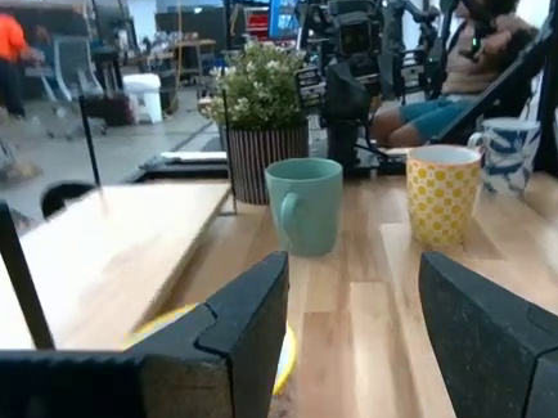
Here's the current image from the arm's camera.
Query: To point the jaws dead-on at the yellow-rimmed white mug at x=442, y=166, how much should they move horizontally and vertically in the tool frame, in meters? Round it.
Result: 0.12 to the right and 0.07 down
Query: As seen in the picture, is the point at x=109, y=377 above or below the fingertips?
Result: below
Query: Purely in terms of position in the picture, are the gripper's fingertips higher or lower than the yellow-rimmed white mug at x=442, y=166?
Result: lower
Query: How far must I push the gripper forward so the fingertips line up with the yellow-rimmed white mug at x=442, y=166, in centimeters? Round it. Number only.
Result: 35
